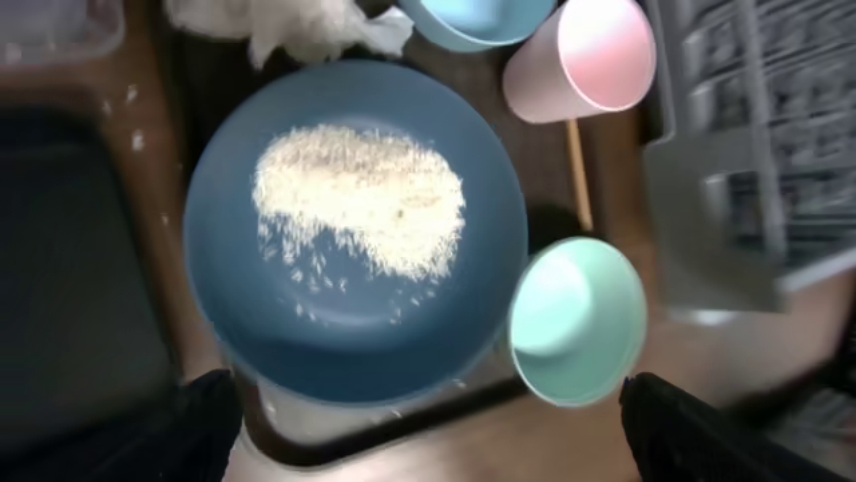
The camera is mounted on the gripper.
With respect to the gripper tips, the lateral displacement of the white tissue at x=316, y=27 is 0.07 metres left.
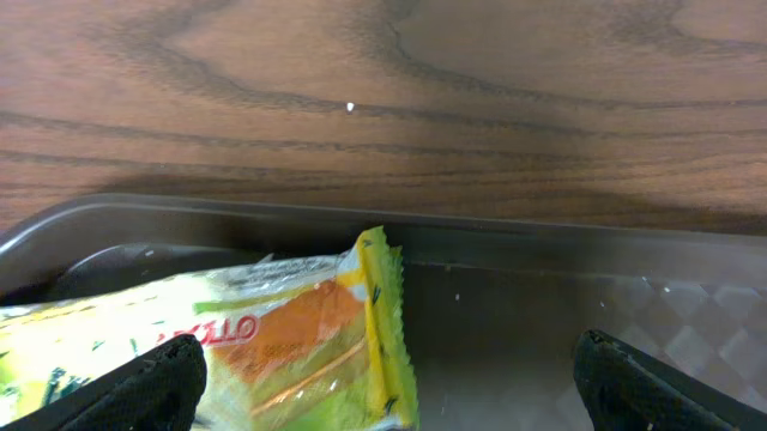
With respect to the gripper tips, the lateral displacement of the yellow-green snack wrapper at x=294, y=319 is 0.03 metres left.
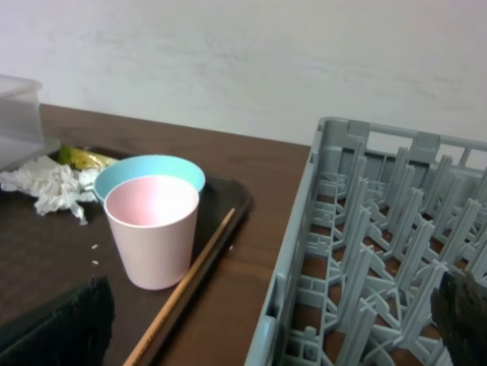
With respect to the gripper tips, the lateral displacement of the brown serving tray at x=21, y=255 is 0.24 metres left.
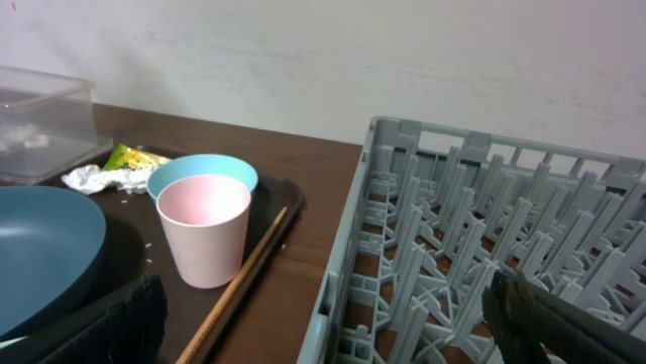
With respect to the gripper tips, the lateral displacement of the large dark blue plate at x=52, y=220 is 0.27 metres left.
